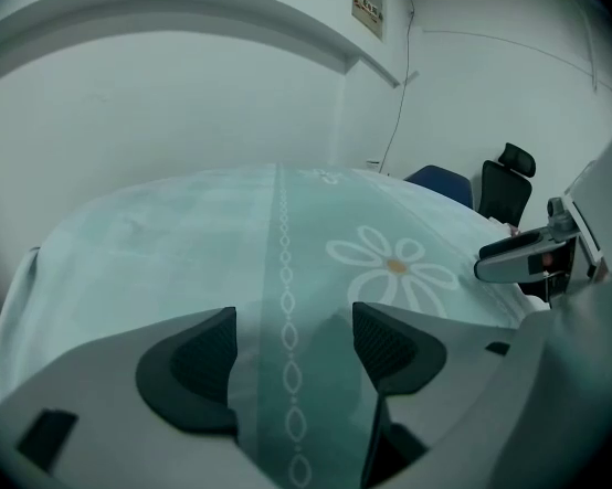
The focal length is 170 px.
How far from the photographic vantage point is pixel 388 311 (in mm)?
74

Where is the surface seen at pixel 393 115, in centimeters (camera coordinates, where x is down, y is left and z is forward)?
(-110.5, -79.6, 113.0)

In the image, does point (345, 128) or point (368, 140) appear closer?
point (345, 128)

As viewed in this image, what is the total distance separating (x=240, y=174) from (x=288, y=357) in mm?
386

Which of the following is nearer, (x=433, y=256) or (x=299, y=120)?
(x=433, y=256)

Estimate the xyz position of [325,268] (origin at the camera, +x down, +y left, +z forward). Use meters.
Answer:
(0.022, -0.018, 0.151)

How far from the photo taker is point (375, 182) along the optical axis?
446 mm

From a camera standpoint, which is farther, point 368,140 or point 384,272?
point 368,140

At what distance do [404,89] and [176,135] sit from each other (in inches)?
69.19

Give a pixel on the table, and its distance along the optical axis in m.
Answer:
(170, 241), 0.144 m

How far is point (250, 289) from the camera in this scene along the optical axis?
0.122m

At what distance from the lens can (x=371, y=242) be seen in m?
0.196

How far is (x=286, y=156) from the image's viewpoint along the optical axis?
2.916ft

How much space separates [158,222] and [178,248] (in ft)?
0.244

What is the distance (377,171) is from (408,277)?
5.032 ft

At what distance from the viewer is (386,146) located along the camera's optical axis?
4.150 feet

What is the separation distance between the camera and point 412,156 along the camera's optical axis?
4.034ft

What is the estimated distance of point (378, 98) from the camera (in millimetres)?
985
